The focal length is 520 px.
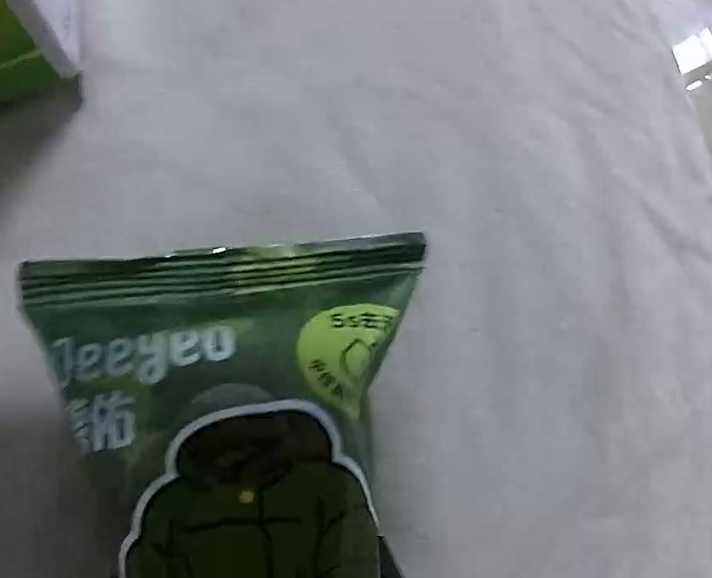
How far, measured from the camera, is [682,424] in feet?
0.406

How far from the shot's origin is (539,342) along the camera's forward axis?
11.4cm

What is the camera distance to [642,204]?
12.8 centimetres

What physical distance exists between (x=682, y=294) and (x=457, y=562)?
0.321ft

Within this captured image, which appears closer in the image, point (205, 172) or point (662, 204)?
point (205, 172)

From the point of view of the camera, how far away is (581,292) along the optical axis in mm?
119

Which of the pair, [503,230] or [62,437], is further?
[503,230]

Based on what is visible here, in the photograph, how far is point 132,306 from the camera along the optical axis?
0.072 meters

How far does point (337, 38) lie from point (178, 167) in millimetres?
48

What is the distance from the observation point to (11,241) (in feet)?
0.294

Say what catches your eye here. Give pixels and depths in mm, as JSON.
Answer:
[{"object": "green bag", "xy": [235, 434], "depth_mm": 70}]

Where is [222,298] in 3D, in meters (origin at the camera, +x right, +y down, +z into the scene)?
(-0.019, 0.001, 0.075)

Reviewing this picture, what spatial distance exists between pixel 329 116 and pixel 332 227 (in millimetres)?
25

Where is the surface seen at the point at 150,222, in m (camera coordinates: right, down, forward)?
(-0.039, -0.014, 0.097)

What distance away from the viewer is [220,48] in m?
0.105

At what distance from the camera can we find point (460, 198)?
0.114 metres

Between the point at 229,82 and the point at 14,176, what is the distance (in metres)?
0.049
